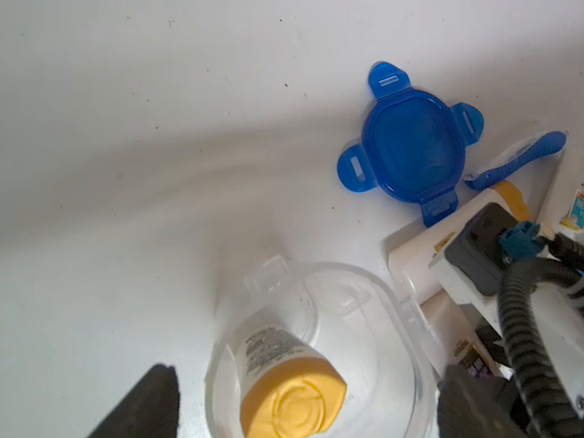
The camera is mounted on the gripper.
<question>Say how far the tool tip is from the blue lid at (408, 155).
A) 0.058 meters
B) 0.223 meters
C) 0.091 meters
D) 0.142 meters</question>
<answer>B</answer>
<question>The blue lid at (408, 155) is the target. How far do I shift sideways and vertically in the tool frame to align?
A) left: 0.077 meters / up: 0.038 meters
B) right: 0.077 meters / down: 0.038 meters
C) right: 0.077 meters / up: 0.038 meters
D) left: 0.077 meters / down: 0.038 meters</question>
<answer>B</answer>
